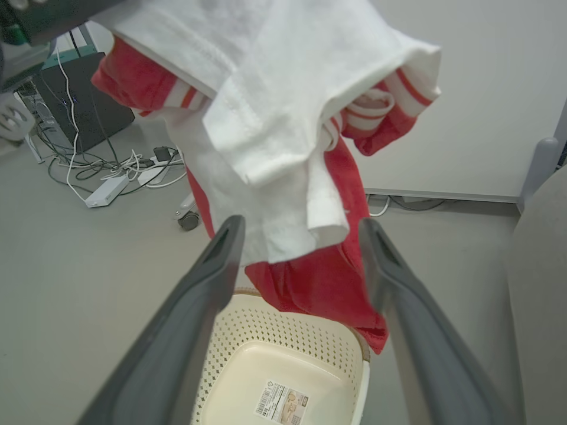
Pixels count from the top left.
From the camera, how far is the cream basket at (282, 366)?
21.6 inches.

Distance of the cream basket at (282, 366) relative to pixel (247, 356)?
3.0 inches.

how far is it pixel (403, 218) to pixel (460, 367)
32.3 inches.

